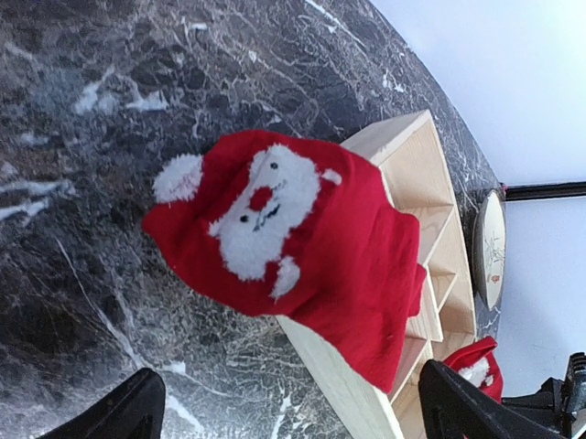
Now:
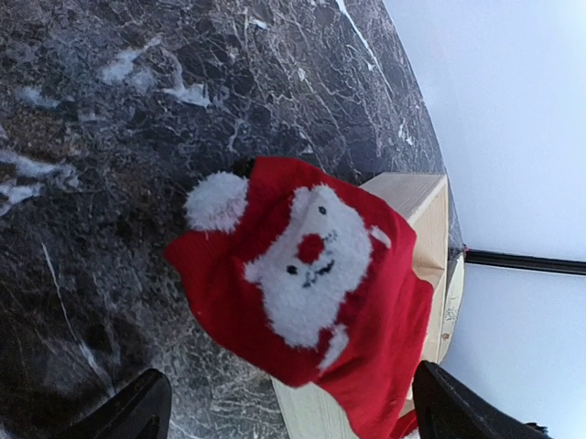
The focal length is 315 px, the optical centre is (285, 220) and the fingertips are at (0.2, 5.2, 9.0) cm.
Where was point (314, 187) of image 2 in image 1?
[268, 149]
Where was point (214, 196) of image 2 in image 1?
[172, 174]
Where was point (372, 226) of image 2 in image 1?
[325, 169]
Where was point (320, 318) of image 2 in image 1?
[266, 253]
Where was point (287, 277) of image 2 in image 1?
[240, 225]
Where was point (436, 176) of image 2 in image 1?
[418, 113]
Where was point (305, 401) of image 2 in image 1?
[316, 349]
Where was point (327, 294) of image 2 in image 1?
[272, 233]
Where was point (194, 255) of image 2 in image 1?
[162, 222]
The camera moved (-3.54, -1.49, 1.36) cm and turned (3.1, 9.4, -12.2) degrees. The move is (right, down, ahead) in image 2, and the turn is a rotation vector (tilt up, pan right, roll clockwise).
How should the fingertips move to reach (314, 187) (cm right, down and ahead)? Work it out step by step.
In image 1: (268, 149)
Lens distortion: small
Without the rotation = (268, 149) rotated by (-3.1, -9.4, 12.2) degrees = (230, 158)
Shift in x = 230 - 314 = -84 px
Pixels from centre = 230 - 285 = -55 px
Depth = (focal length * move right - pixels from centre * move ahead) / shift = (315 * (-3.54) - (-55) * 1.36) / (-84) = (-1115.1 - (-74.8)) / (-84) = -1040.3 / (-84) = 12.4 cm
Right of the camera = (x - centre x) * depth / focal length = (314 - 285) * 12.4 / 315 = 1.1 cm
Down from the camera = (y - centre y) * depth / focal length = (187 - 220) * 12.4 / 315 = -1.3 cm
From the fingertips = (right, down, depth) - fingertips = (1.1, -1.3, 12.4) - (0.2, 5.2, 9.0) = (0.9, -6.5, 3.4) cm
If I closed now, would that point be between the fingertips? no
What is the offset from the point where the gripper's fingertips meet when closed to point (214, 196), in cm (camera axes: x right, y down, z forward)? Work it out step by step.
In image 1: (172, 174)
Lens distortion: small
Without the rotation = (172, 174) rotated by (-3.1, -9.4, 12.2) degrees = (123, 158)
Shift in x = 123 - 214 = -91 px
Pixels from centre = 123 - 285 = -162 px
Depth = (focal length * move right - pixels from centre * move ahead) / shift = (315 * (-3.54) - (-162) * 1.36) / (-91) = (-1115.1 - (-220.32)) / (-91) = -894.78 / (-91) = 9.8 cm
Right of the camera = (x - centre x) * depth / focal length = (214 - 285) * 9.8 / 315 = -2.2 cm
Down from the camera = (y - centre y) * depth / focal length = (196 - 220) * 9.8 / 315 = -0.7 cm
From the fingertips = (right, down, depth) - fingertips = (-2.2, -0.7, 9.8) - (0.2, 5.2, 9.0) = (-2.4, -5.9, 0.8) cm
If I closed now, would that point be between the fingertips? no
